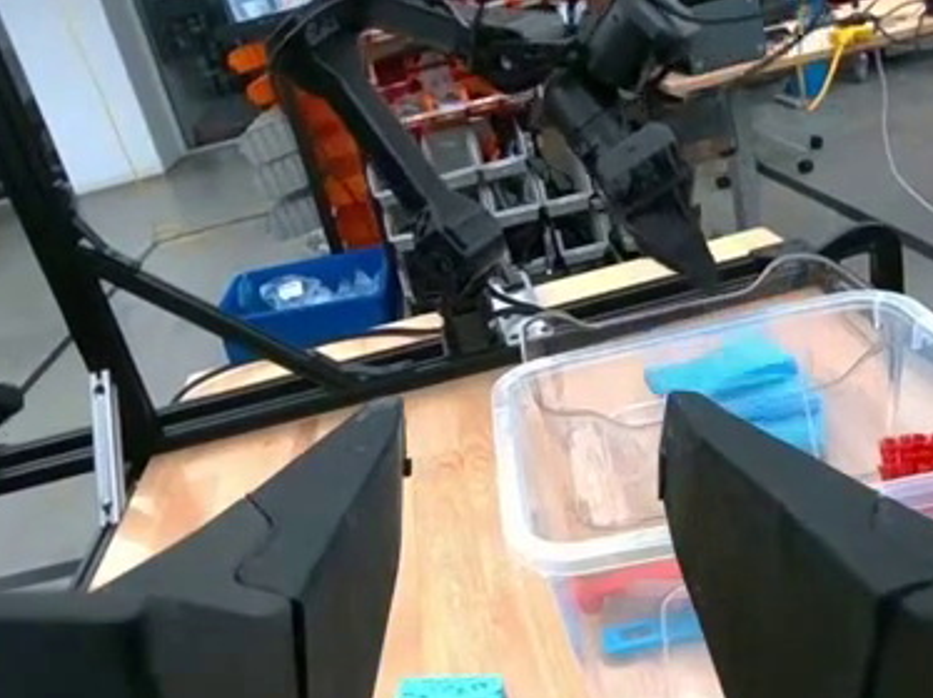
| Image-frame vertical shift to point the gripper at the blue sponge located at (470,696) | Down. |
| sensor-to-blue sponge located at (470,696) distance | 448 mm. |
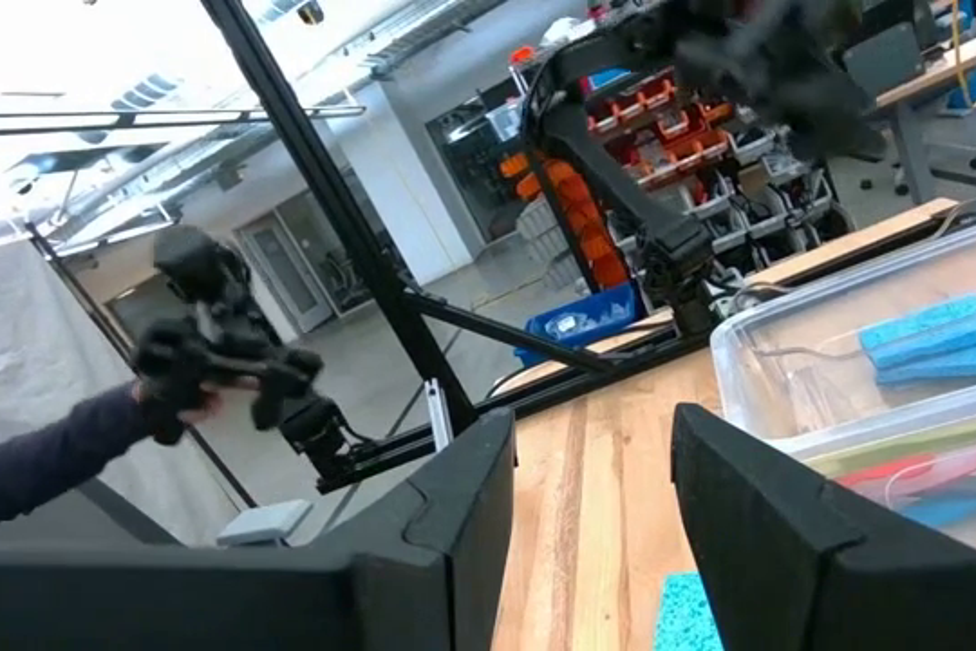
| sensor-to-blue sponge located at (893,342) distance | 439 mm. |
